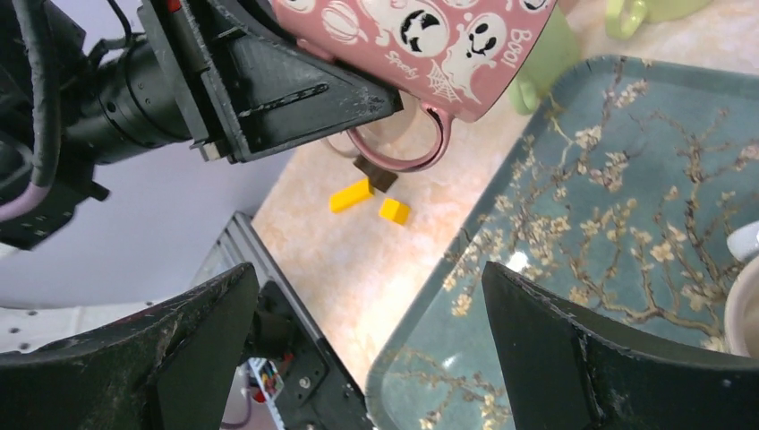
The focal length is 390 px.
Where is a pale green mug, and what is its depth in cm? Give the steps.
Position in the image: (554, 55)
Endpoints: (520, 114), (570, 28)
Span in the image = sqrt((570 - 520)^2 + (114 - 28)^2) = 99 px
Real span ≈ 9.6 cm
Depth = focal length * real span / span in the image = 390 * 9.6 / 99 = 37.8 cm
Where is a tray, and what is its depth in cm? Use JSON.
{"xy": [618, 197], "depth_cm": 34.3}
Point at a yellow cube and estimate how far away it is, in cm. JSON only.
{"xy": [359, 192], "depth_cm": 54.4}
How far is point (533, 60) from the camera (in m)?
0.377
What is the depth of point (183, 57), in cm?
19.0
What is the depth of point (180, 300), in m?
0.102
